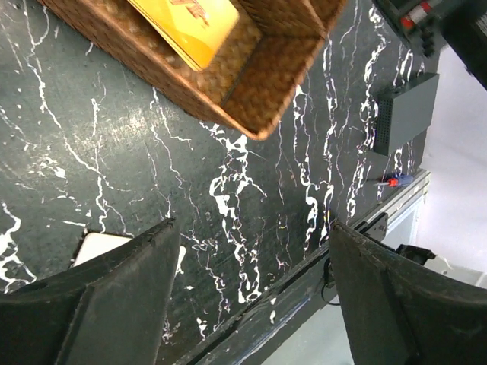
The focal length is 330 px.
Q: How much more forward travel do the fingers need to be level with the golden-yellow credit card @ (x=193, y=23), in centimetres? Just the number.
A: 16.0
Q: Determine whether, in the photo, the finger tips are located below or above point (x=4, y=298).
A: above
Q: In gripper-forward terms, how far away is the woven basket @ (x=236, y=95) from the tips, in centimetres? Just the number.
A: 17.6
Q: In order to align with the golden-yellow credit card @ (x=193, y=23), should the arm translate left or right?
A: left
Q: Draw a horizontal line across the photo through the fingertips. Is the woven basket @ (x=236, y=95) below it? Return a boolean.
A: false
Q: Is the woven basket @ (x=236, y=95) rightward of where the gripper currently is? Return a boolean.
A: false
